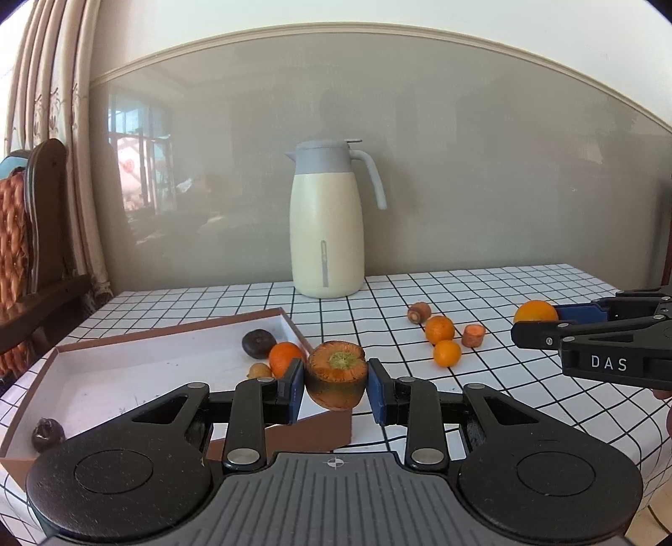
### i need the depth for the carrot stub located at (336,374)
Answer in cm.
13.8

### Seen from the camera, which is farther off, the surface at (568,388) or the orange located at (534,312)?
surface at (568,388)

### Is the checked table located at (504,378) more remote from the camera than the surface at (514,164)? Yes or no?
no

